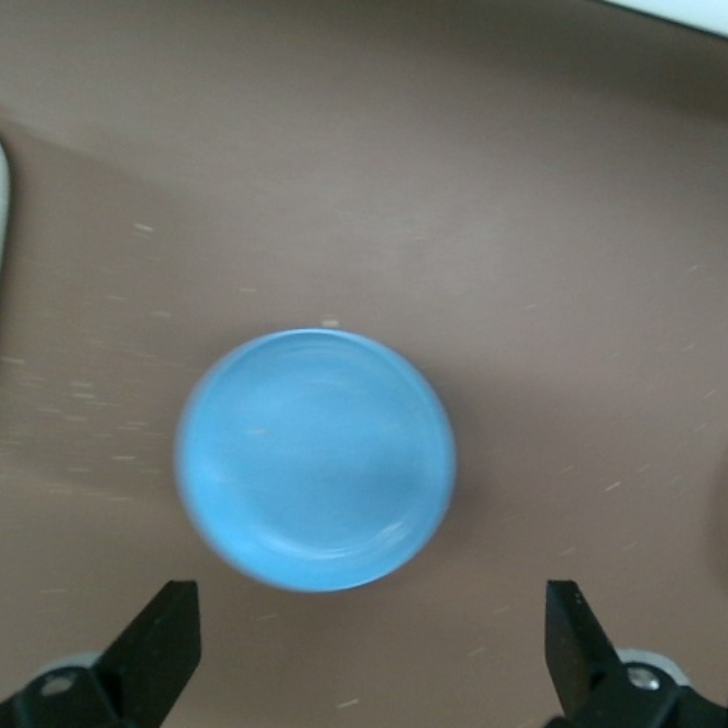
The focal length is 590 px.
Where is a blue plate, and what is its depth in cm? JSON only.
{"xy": [317, 440], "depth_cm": 44.8}
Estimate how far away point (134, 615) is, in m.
0.48
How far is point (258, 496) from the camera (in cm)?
45.4
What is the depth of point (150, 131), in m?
0.43
